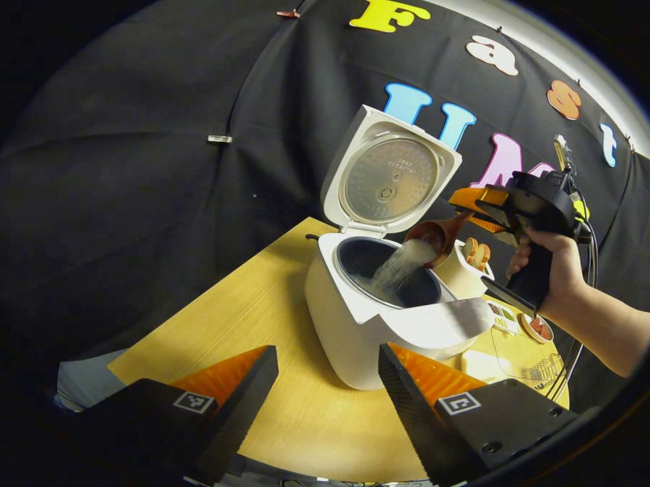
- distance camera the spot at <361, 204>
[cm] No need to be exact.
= 43
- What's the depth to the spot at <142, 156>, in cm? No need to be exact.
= 45
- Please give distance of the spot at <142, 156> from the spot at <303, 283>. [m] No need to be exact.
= 0.60
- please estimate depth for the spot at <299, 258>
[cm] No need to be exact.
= 60
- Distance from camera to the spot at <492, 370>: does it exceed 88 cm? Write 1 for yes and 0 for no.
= 0
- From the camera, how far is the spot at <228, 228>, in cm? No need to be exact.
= 88
